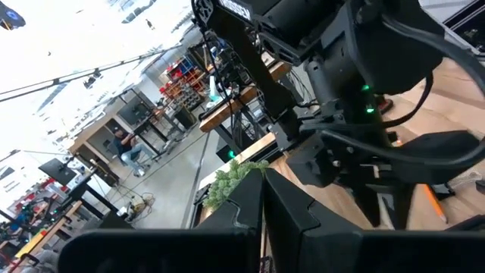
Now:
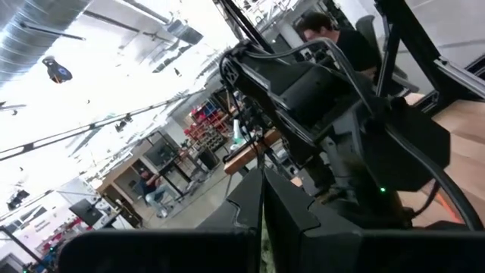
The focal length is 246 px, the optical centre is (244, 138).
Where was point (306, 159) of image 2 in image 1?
[280, 113]
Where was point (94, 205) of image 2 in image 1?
[66, 165]
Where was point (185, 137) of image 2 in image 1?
[160, 96]
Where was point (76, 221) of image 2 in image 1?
[49, 181]
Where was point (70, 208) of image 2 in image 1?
[39, 167]
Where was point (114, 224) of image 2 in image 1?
[89, 183]
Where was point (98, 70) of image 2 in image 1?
[57, 17]
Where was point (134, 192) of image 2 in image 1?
[109, 151]
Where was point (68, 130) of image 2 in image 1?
[28, 85]
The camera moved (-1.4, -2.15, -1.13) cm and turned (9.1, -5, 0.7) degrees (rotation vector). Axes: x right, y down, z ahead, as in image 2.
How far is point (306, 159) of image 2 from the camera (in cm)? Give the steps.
Same point in image 1: (280, 113)
Lens distortion: small
Without the rotation = (280, 113) rotated by (-9.1, 5, -0.7) degrees = (302, 152)
Shift in y = 152 - 159 = -7 px, too small to triangulate
Depth ≈ 65.2 cm
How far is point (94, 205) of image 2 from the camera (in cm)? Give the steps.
Same point in image 1: (66, 165)
Lens distortion: small
Without the rotation = (66, 165) rotated by (-9.1, 5, -0.7) degrees = (93, 205)
Shift in x = 93 - 94 = -1 px, too small to triangulate
Depth ≈ 401.0 cm
